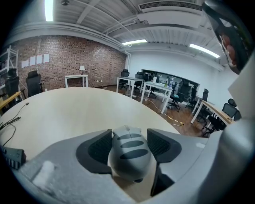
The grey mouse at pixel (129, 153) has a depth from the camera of 0.06 m.
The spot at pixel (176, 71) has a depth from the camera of 2.57 m.
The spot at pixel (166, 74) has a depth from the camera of 2.94 m.
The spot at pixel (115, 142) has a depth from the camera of 0.07 m.
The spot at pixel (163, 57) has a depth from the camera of 2.69 m.
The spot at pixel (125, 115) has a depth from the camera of 0.21 m.
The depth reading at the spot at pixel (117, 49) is 2.97 m.
